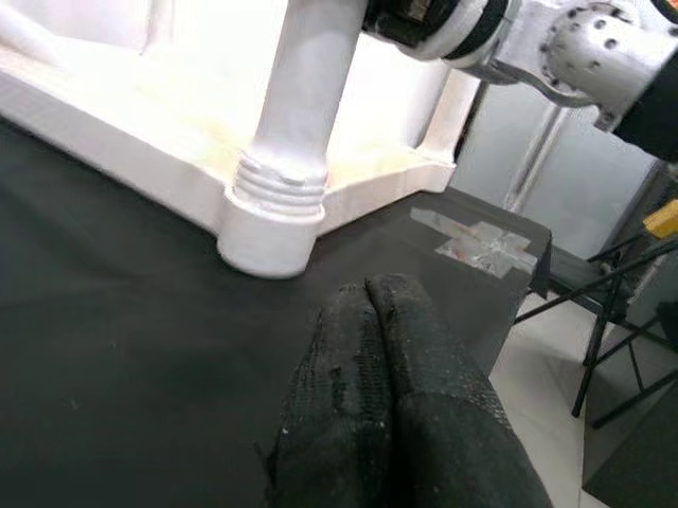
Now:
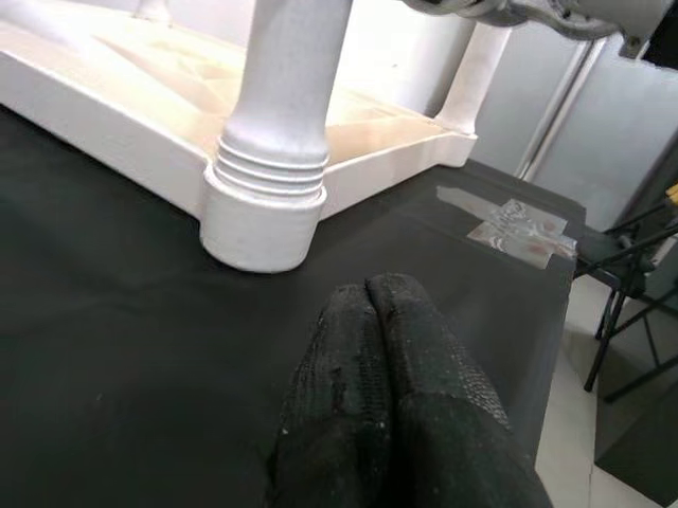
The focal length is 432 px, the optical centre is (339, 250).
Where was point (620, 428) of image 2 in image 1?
[606, 452]
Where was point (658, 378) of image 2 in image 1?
[642, 402]
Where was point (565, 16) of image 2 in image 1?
moved
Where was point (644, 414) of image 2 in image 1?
[627, 437]
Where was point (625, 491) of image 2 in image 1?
out of view
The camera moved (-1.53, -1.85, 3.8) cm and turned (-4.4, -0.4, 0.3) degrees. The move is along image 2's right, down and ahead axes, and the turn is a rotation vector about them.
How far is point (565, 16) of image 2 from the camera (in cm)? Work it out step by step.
Match in image 1: it moved, so can't triangulate
Depth by eye ≈ 25.0 cm
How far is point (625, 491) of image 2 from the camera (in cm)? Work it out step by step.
Match in image 1: out of view, so can't triangulate
Depth by eye ≈ 89.7 cm
